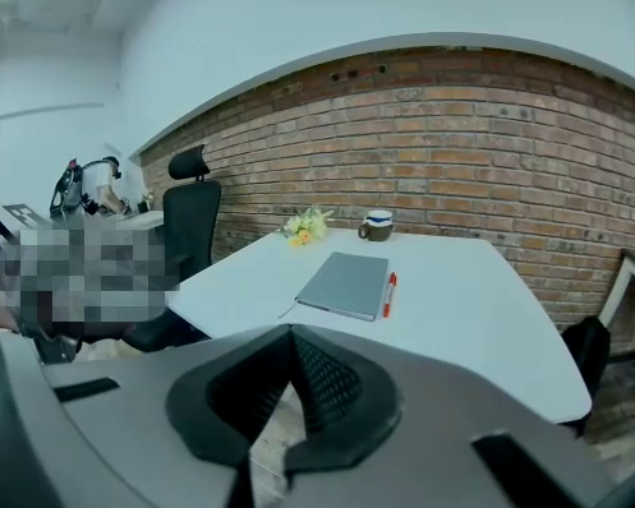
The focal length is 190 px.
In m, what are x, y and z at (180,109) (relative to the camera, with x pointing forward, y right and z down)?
(0.845, -0.857, -0.914)

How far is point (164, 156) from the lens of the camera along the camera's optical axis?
130.1cm

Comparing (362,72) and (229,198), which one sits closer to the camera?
(362,72)

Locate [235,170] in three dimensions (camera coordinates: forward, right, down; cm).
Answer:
(102.1, -48.4, -49.7)

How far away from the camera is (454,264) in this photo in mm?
458

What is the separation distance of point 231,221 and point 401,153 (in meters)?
1.064

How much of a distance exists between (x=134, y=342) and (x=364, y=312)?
899 mm

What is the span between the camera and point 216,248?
1.387m

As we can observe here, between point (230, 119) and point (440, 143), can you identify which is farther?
point (230, 119)

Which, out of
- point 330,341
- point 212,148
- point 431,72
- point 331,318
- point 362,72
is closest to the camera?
point 330,341

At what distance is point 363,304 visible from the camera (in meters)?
0.348

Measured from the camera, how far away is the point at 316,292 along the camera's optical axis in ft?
1.274

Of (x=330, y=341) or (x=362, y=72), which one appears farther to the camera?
(x=362, y=72)

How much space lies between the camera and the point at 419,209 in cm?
72.7

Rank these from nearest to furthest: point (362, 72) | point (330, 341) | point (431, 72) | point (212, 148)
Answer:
point (330, 341) → point (431, 72) → point (362, 72) → point (212, 148)

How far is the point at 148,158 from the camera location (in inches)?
56.53

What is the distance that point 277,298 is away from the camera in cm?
39.0

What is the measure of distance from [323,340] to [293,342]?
1.9 centimetres

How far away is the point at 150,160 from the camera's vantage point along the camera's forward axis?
4.709ft

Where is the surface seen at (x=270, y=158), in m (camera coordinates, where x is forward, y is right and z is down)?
(0.901, -0.238, -0.490)

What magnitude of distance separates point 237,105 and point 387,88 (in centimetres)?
79.9

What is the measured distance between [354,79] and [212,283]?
35.24 inches

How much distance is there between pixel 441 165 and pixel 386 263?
1.584ft
